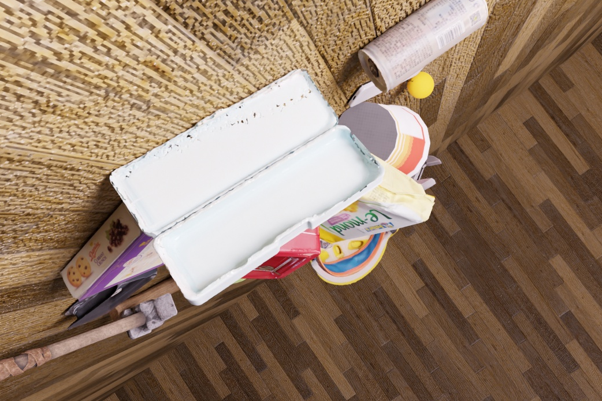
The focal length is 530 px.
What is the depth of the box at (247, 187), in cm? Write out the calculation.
Endpoints: (157, 253), (348, 128)
Real size ≈ 19.5 cm
Apparent size = √((348 − 157)² + (253 − 128)²) = 228 px
Distance from the camera = focal length × real size / apparent size = 530 × 19.5 / 228 = 45.3 cm
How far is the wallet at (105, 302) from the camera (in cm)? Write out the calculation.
Endpoints: (64, 313), (155, 275)
Real size ≈ 13.9 cm
Apparent size = √((155 − 64)² + (313 − 275)²) = 99 px
Distance from the camera = focal length × real size / apparent size = 530 × 13.9 / 99 = 74.4 cm
